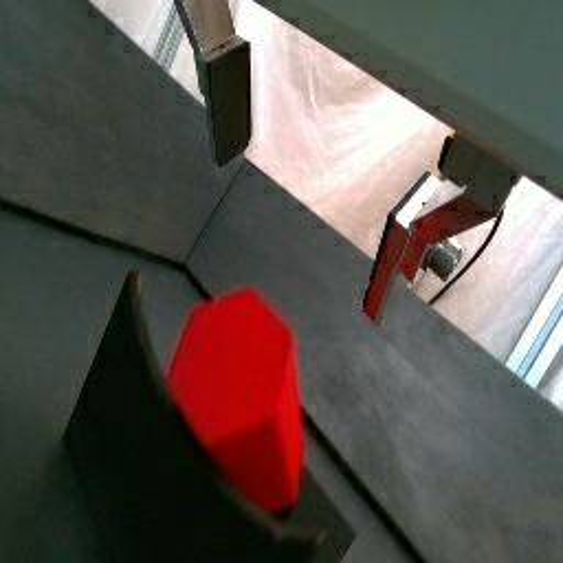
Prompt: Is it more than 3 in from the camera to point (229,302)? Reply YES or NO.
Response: YES

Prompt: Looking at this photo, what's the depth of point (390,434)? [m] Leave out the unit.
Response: 0.335

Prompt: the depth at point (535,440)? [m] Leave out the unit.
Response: 0.333

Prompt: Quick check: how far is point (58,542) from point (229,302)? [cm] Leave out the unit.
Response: 9.8

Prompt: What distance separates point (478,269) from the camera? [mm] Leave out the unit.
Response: 496

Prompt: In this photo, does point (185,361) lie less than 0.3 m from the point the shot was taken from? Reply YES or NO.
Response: YES

